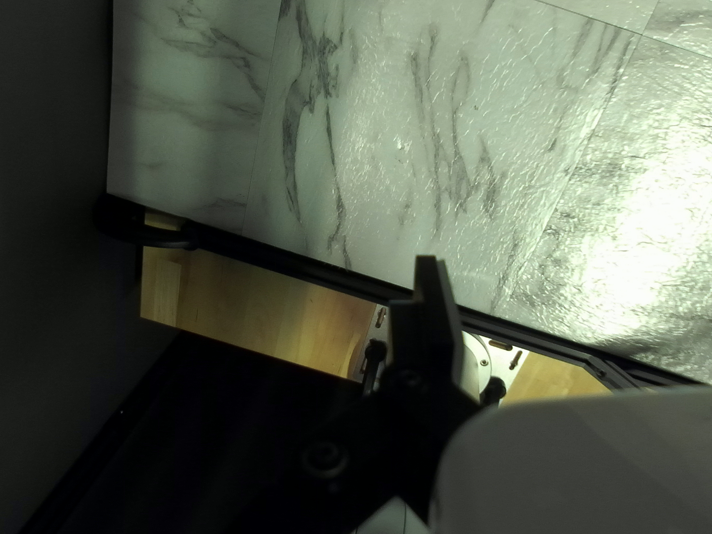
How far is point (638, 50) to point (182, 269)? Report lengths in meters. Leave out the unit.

0.531

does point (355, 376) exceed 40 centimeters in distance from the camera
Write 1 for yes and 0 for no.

1

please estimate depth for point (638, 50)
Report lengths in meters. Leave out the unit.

0.456

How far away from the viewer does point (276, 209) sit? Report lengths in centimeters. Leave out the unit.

58.7

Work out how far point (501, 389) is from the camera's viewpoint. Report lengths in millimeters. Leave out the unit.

628

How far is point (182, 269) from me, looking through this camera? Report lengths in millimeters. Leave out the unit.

654

